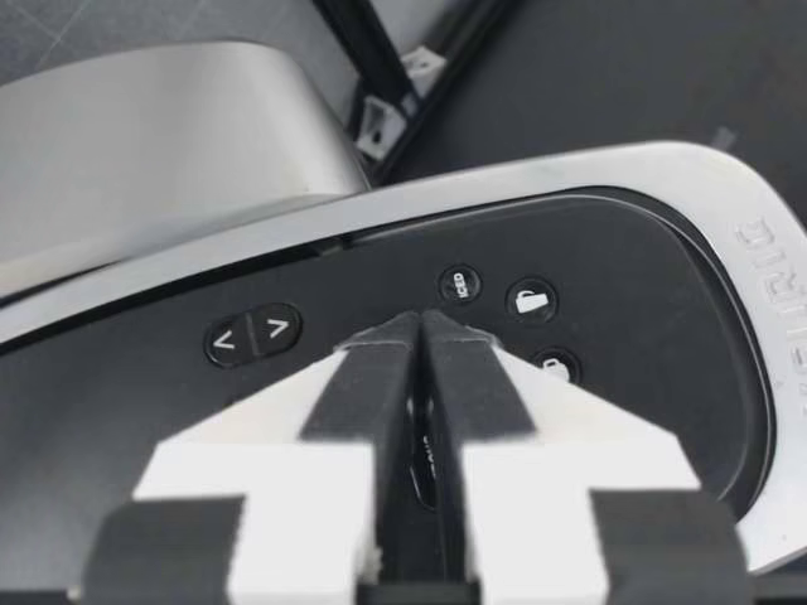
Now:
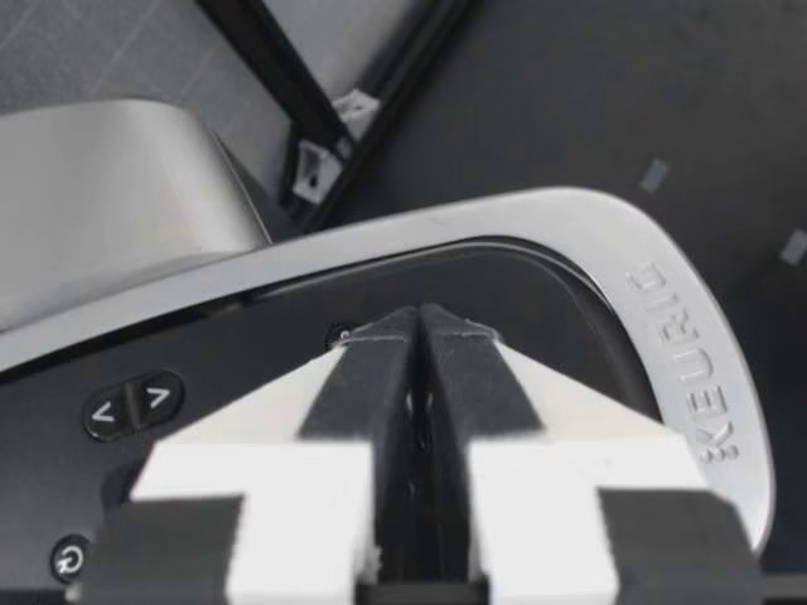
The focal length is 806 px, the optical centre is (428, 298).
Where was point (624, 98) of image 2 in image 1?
[694, 63]
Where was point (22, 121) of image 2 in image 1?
[132, 59]
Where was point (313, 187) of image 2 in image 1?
[376, 143]
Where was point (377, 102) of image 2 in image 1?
[443, 60]
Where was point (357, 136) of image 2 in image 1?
[422, 93]
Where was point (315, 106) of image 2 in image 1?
[385, 61]
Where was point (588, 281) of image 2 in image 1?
[697, 236]
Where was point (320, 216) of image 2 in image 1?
[383, 171]
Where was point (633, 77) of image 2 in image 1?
[704, 42]
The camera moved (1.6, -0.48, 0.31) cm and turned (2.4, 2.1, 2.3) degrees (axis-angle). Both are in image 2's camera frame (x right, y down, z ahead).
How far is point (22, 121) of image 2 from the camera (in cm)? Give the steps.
In image 1: (132, 59)
Lens distortion: small
Corrected for the turn = (132, 59) rotated by (-2.4, -2.1, -2.3) degrees = (93, 105)
Shift in x = 93 - 22 = 71 px
Pixels from centre = 93 - 428 = -335 px
Depth = (focal length × move right - pixels from centre × move ahead) / shift = (806 × 1.6 - (-335) × 0.31) / 71 = (1289.6 - (-103.85)) / 71 = 1393.45 / 71 = 19.6 cm
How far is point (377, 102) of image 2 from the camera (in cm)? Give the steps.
In image 1: (443, 60)
Lens distortion: small
Corrected for the turn = (443, 60) rotated by (-2.4, -2.1, -2.3) degrees = (405, 96)
Shift in x = 405 - 377 = 28 px
Pixels from centre = 405 - 428 = -23 px
Depth = (focal length × move right - pixels from centre × move ahead) / shift = (806 × 1.6 - (-23) × 0.31) / 28 = (1289.6 - (-7.13)) / 28 = 1296.73 / 28 = 46.3 cm
